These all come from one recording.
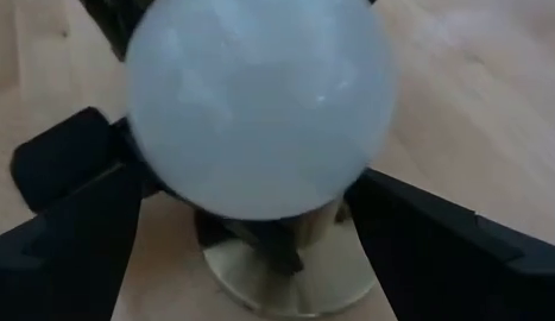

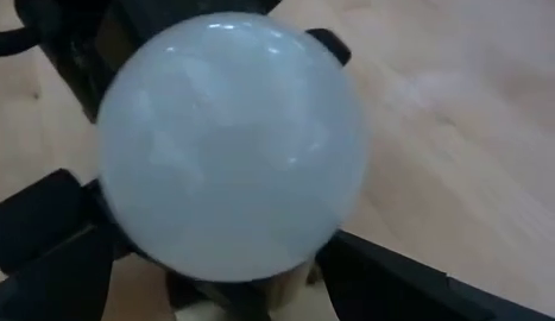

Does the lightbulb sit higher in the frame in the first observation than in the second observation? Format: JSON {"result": "yes"}
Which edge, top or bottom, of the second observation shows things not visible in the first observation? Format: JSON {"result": "top"}
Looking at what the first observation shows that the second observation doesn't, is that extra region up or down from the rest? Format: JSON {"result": "down"}
